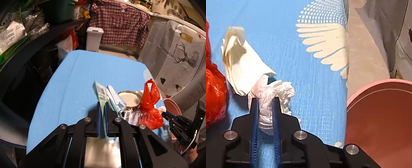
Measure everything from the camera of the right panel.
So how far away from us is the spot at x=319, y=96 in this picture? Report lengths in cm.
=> Maybe 17.5 cm.
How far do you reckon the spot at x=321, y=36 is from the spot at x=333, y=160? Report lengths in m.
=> Roughly 0.190 m.
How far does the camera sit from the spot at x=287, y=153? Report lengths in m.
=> I'd estimate 0.073 m.
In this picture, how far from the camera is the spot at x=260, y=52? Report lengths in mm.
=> Somewhere near 207 mm.
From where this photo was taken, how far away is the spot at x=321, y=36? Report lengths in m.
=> Estimated at 0.234 m.
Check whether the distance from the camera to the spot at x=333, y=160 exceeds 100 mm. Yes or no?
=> No.
